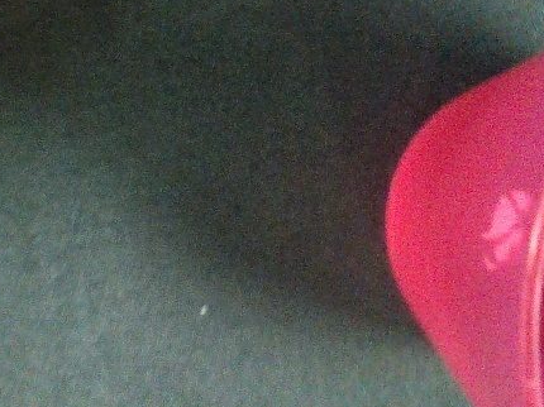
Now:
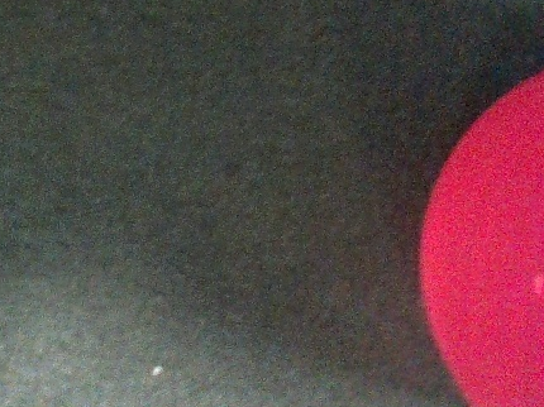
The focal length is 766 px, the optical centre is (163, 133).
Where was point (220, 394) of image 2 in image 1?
[248, 327]
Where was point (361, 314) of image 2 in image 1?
[348, 267]
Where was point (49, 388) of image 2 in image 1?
[128, 324]
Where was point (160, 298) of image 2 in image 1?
[205, 258]
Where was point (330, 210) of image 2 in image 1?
[325, 193]
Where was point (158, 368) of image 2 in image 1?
[205, 309]
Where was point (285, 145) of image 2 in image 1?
[292, 148]
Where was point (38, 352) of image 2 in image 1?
[119, 298]
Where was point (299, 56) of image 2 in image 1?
[300, 85]
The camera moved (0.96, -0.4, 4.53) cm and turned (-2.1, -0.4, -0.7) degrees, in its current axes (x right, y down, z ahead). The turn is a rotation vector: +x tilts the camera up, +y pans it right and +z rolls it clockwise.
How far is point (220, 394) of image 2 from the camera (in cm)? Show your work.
Same point in image 1: (248, 327)
Lens distortion: small
Corrected for the turn = (248, 327) rotated by (2.1, 0.4, 0.7) degrees = (250, 299)
Parallax in y = 299 - 394 = -95 px
Pixels from centre = 299 - 133 = 166 px
Depth = (focal length * move down - pixels from centre * move ahead) / parallax = (766 * (-0.4) - 166 * 4.53) / (-95) = (-306.4 - 751.98) / (-95) = -1058.38 / (-95) = 11.1 cm
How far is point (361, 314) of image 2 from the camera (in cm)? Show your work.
Same point in image 1: (348, 267)
Lens distortion: small
Corrected for the turn = (348, 267) rotated by (2.1, 0.4, 0.7) degrees = (351, 241)
Parallax in y = 241 - 314 = -73 px
Pixels from centre = 241 - 133 = 108 px
Depth = (focal length * move down - pixels from centre * move ahead) / parallax = (766 * (-0.4) - 108 * 4.53) / (-73) = (-306.4 - 489.24) / (-73) = -795.64 / (-73) = 10.9 cm
